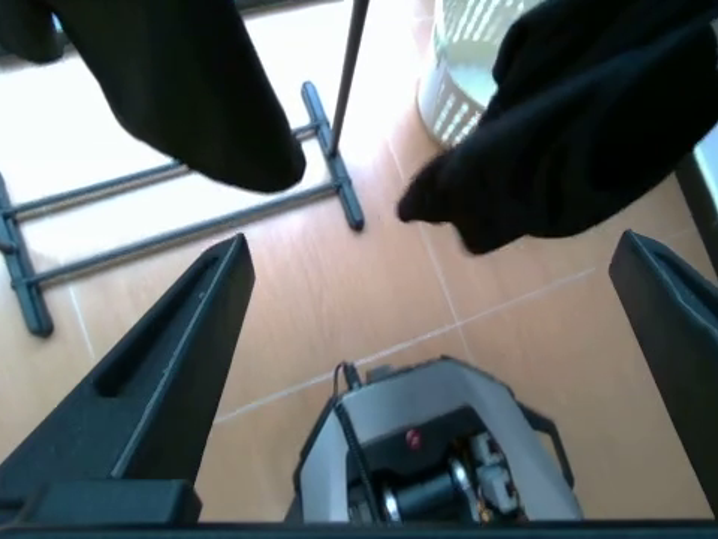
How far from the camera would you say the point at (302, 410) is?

Somewhere near 120 cm.

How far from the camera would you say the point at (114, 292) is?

Somewhere near 118 cm.

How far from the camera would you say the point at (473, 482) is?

Somewhere near 104 cm.

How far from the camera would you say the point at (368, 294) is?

Somewhere near 126 cm.

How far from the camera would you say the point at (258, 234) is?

Somewhere near 124 cm.

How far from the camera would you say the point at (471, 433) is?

Somewhere near 100 cm.

